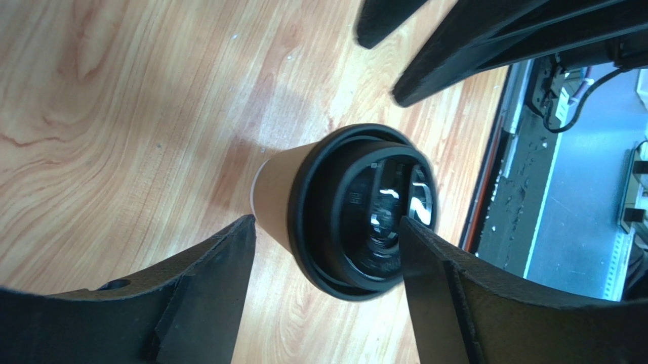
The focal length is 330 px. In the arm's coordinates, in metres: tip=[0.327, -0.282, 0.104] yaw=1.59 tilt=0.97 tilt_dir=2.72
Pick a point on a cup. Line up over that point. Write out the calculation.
Cup: pixel (338, 186)
Spot straight below the gripper: (326, 226)
Gap right in the image ≈ -0.004 m
Gap up in the image ≈ 0.019 m
Image right, in the arm's axes = (cos(yaw), sin(yaw)) = (cos(1.59), sin(1.59)) = (-0.019, 1.000)
Image up, in the arm's axes = (-sin(yaw), cos(yaw)) = (-1.000, -0.019)
Move = gap right × image right + gap up × image up = -0.004 × (-0.019, 1.000) + 0.019 × (-1.000, -0.019) = (-0.019, -0.004) m
Goal = tip + move = (0.327, -0.282) + (-0.019, -0.004) = (0.308, -0.286) m
Distance to move = √((-0.019)² + (-0.004)²) = 0.019 m
Lined up already (within 0.02 m)? 0.019 < 0.02, so yes
